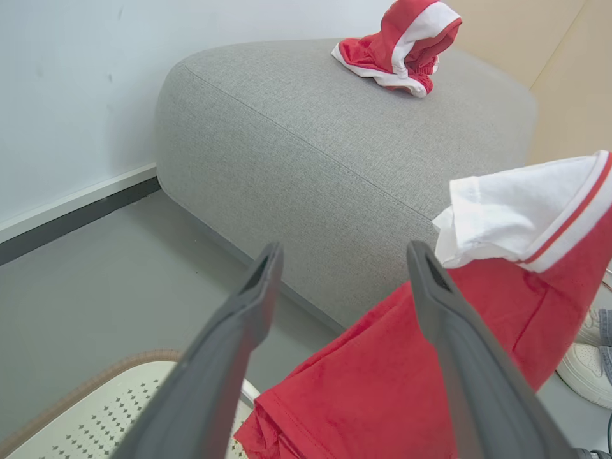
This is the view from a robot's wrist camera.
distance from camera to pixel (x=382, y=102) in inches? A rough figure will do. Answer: 19
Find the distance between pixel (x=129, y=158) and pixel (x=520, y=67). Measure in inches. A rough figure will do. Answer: 57
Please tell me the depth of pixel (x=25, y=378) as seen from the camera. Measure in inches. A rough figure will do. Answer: 16
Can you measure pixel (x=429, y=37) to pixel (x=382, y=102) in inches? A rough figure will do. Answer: 4
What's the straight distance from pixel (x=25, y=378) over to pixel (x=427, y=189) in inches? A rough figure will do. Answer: 23
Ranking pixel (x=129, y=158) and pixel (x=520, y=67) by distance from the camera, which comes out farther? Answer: pixel (x=520, y=67)
